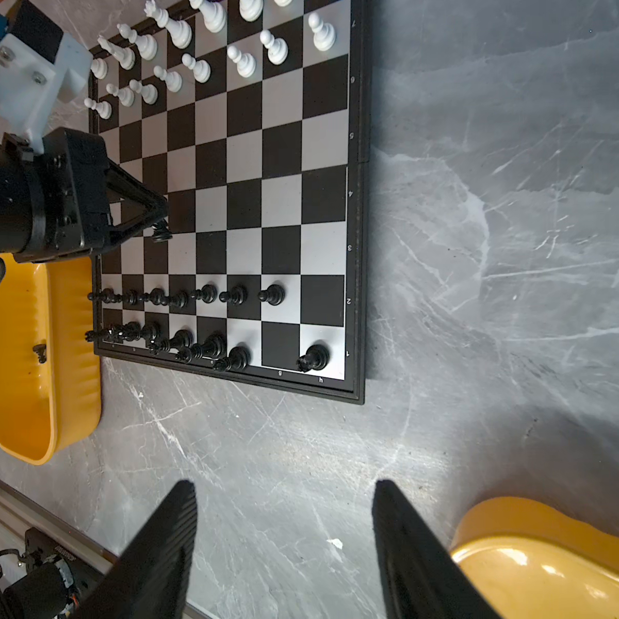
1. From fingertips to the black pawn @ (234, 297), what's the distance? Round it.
8 in in a straight line.
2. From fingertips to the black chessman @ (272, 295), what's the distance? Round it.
7 in in a straight line.
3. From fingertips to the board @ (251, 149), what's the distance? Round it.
10 in in a straight line.
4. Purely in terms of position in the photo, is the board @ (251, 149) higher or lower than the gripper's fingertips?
The board @ (251, 149) is higher in the photo.
